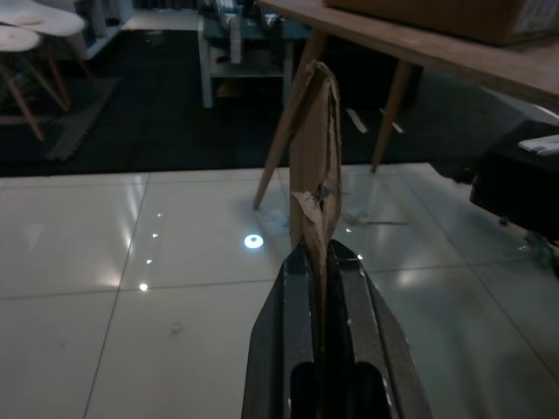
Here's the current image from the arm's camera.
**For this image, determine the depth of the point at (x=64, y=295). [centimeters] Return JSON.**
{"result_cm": 98.7}

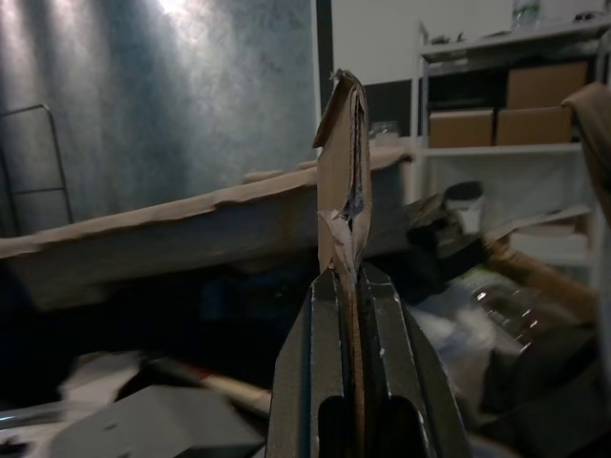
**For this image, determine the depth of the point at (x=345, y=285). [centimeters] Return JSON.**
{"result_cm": 9.1}

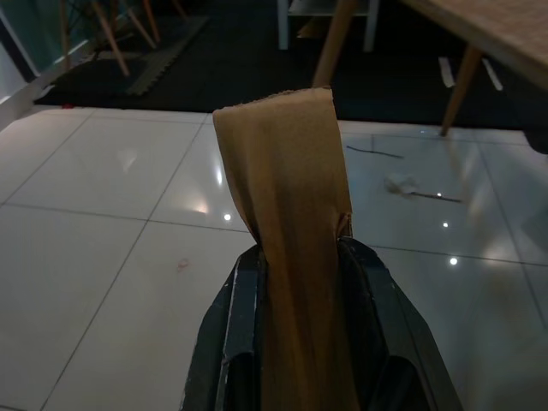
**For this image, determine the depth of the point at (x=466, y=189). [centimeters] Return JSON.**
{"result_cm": 110.5}

